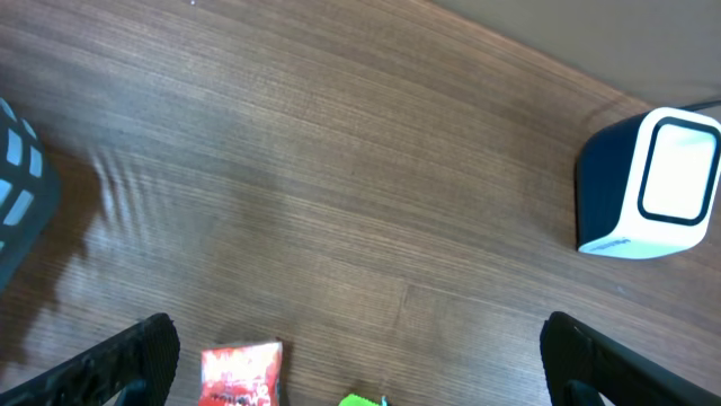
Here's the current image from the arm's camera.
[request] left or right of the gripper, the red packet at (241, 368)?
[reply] left
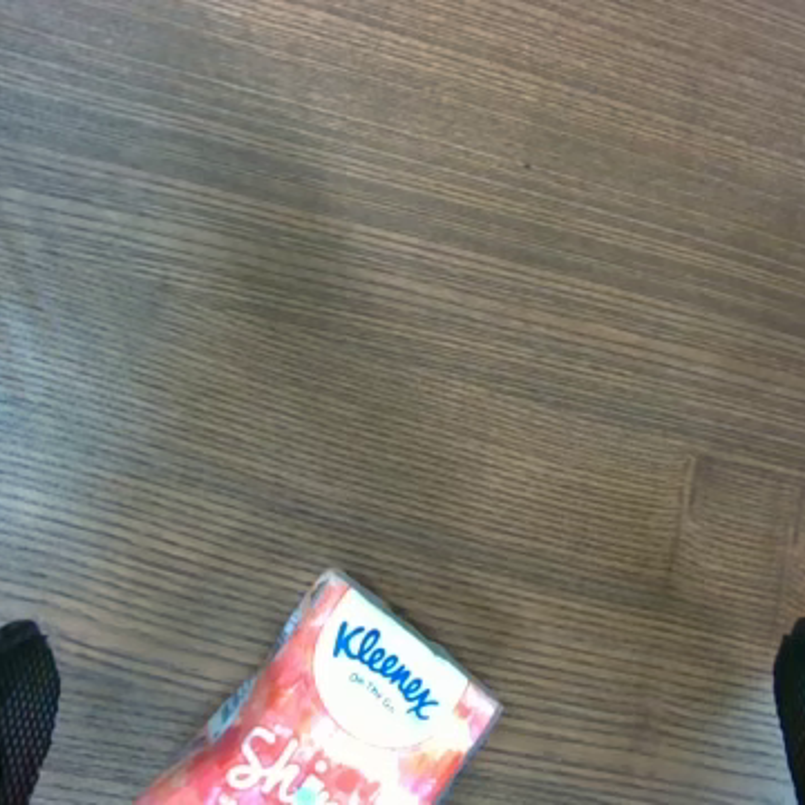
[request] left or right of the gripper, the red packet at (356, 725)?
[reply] left
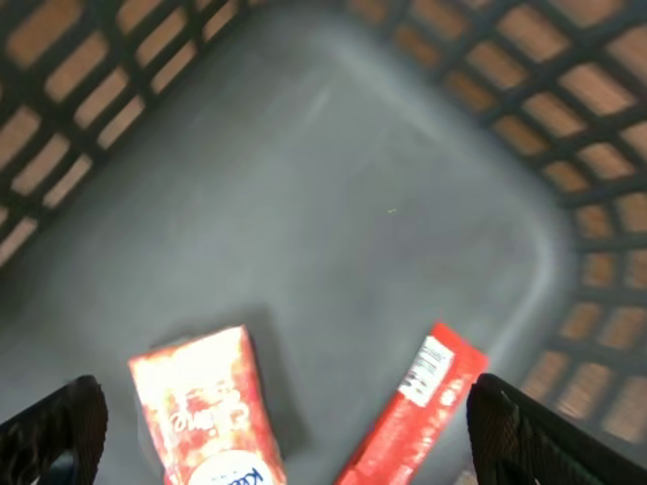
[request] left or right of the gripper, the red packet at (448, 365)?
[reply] right
